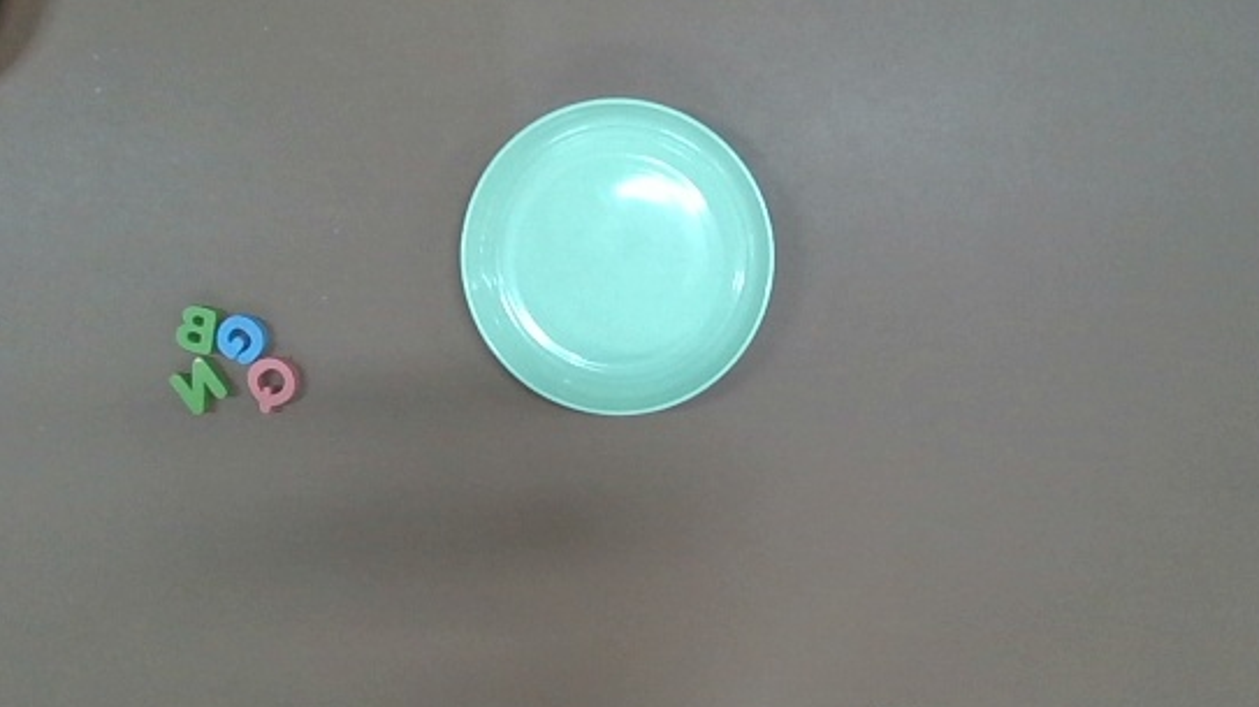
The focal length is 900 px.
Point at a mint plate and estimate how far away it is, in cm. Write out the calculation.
Pixel: (617, 256)
Opposite edges: (506, 145), (729, 368)
Span in pixels = √((729 - 506)² + (368 - 145)²) = 315 px
Actual span ≈ 19.8 cm
Distance = focal length · actual span / span in pixels = 900 · 19.8 / 315 = 56.6 cm
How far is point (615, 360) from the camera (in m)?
0.60
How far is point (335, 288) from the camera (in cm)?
59.8
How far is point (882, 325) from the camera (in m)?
0.60
